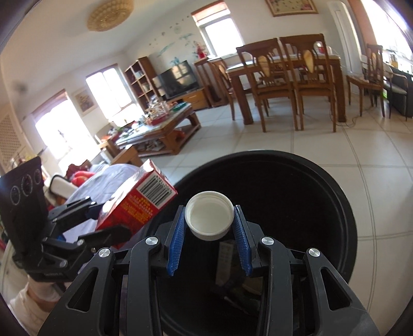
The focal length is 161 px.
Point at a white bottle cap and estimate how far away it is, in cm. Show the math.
Pixel: (209, 218)
Edges: (186, 205), (231, 226)
Span in the image = sqrt((231 - 186)**2 + (226 - 205)**2) = 50 px
Real span ~ 3.6 cm
Depth = focal length * real span / span in the image = 161 * 3.6 / 50 = 11.6 cm
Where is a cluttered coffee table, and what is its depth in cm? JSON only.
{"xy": [160, 129], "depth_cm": 190.7}
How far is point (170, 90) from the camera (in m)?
3.60
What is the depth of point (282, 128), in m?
1.63
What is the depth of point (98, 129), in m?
3.19
